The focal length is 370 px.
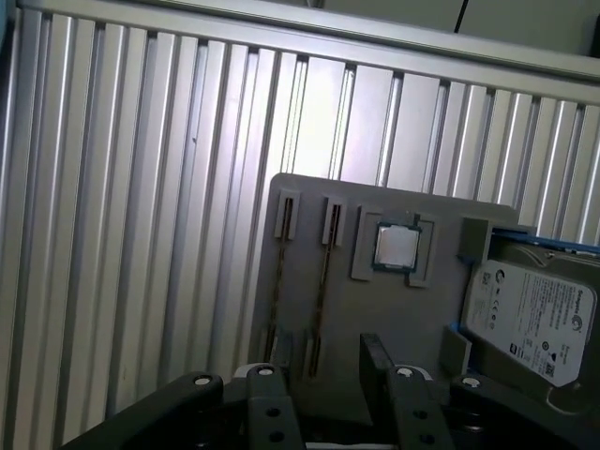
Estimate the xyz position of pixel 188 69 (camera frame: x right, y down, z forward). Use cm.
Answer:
(-8.9, -12.6, 29.1)

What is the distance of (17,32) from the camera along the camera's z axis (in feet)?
0.93

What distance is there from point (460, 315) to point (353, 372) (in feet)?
0.33

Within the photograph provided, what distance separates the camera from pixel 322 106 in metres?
0.30

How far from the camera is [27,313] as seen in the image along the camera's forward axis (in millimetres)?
301

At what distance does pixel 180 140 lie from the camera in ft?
0.97

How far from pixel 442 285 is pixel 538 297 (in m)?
0.09

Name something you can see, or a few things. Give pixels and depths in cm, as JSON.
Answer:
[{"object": "small square silver processor", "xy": [396, 246], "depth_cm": 29.0}, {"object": "grey fixture", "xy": [375, 310], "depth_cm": 30.5}]

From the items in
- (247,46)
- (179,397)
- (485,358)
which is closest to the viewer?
(179,397)

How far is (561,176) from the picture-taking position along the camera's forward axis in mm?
312

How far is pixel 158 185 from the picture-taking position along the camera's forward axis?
0.977ft

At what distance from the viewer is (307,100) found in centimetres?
29.7

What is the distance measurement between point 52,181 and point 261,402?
288 mm

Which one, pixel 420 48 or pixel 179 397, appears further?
pixel 420 48

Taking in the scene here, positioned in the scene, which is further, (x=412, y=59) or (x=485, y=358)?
(x=412, y=59)

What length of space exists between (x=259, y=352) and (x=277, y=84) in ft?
0.70

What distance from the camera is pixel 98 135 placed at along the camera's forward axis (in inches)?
11.51

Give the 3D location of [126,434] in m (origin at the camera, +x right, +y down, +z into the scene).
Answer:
(-0.038, 0.044, 0.079)
